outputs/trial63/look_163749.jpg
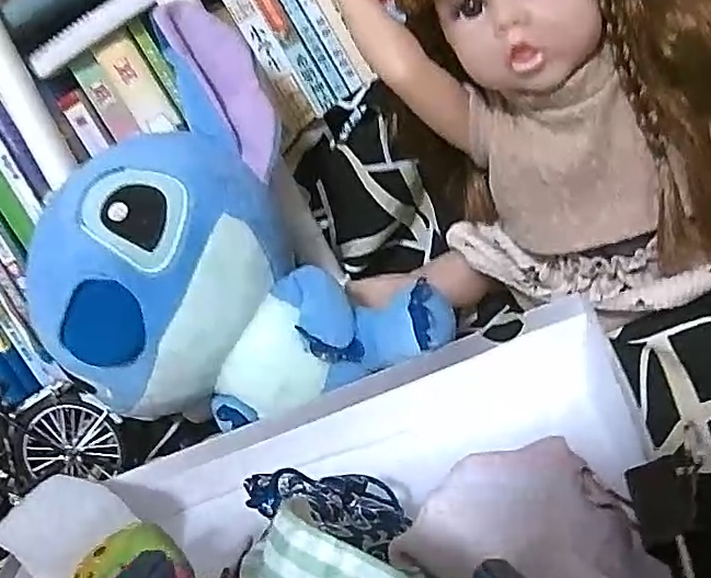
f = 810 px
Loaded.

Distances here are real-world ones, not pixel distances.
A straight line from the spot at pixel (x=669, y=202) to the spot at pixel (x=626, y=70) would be 2.3 in long.
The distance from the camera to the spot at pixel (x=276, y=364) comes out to 14.5 in.
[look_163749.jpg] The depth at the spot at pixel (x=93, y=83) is 18.1 in.
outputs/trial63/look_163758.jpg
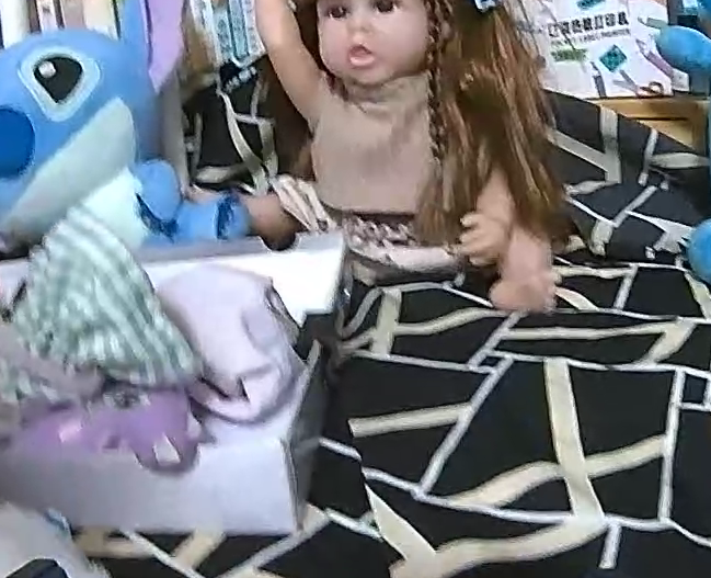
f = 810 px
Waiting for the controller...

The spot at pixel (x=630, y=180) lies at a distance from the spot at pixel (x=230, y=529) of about 14.9 in.
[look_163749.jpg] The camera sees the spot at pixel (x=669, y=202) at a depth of 13.0 in.
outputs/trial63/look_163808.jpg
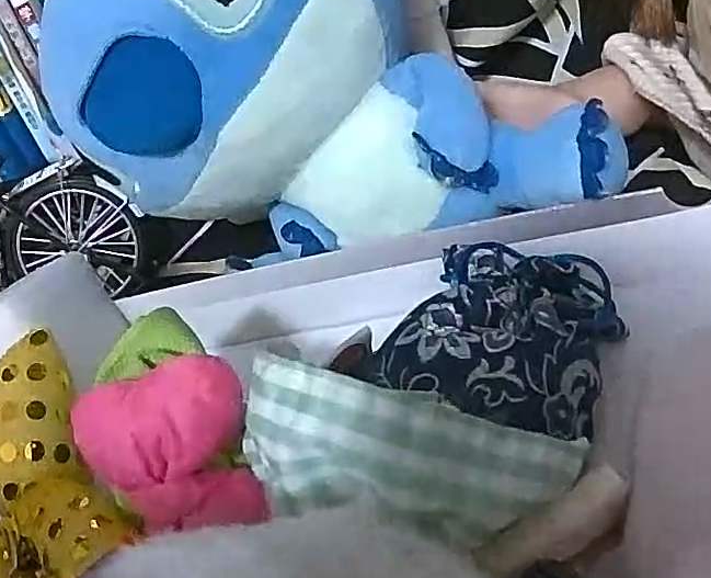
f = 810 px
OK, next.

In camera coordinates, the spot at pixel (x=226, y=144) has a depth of 10.2 in.
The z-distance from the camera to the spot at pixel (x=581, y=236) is 10.0 in.
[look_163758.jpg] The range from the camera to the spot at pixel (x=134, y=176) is 18.9 in.
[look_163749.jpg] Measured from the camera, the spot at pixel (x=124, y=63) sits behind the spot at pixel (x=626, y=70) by 5.2 in.
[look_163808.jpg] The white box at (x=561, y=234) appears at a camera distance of 10.0 in.
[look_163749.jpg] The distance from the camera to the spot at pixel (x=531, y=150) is 13.6 in.
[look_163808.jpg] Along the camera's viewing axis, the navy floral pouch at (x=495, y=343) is 8.7 in out.
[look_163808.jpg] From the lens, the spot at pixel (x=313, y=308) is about 11.1 in away.
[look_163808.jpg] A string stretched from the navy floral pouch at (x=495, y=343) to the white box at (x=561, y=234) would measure 2.2 in.
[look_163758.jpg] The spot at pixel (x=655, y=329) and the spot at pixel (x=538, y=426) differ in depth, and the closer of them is the spot at pixel (x=538, y=426).
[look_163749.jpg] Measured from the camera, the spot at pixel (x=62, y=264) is 13.9 in away.
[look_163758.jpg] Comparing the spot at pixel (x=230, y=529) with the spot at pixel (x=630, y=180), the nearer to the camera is the spot at pixel (x=230, y=529).
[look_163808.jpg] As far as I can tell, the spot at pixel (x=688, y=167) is 11.2 in from the camera.
